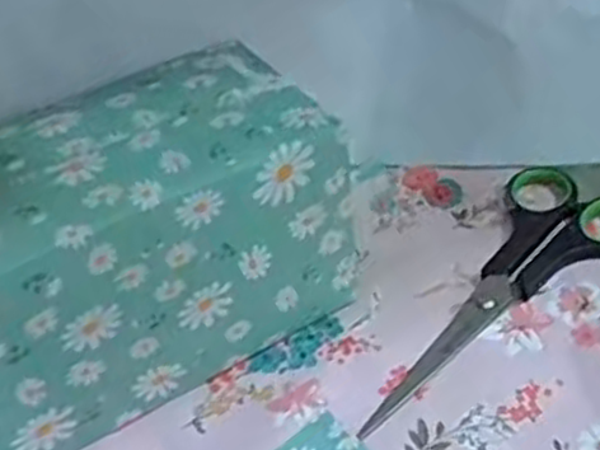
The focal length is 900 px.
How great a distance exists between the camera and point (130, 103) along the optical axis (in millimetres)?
324

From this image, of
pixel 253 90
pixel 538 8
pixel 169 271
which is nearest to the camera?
pixel 169 271

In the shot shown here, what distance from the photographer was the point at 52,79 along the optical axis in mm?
335

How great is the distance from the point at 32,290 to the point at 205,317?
0.209ft

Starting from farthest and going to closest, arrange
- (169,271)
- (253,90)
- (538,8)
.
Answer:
(538,8)
(253,90)
(169,271)

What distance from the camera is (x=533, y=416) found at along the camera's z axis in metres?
0.305

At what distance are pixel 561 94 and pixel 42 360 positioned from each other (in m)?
0.261

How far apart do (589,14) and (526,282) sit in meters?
0.136

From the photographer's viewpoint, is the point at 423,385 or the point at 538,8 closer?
the point at 423,385

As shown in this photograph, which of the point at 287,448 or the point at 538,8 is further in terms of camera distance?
the point at 538,8

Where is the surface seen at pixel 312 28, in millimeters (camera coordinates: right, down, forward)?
(6, -86, 394)

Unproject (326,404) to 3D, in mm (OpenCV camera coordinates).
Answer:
(10, 64, 319)

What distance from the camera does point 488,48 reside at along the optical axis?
1.347 feet

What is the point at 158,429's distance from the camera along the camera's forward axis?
32.3 cm

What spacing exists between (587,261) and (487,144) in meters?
0.090

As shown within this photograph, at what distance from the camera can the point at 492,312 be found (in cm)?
34.4

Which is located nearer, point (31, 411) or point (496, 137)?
point (31, 411)

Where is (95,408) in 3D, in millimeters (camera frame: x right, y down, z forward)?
(-68, 62, 311)

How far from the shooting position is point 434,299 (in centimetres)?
35.6

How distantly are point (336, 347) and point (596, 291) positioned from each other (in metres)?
0.106

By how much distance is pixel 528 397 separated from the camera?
31.1 cm

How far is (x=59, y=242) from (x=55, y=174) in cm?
2.9

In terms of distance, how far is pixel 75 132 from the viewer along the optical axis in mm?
311
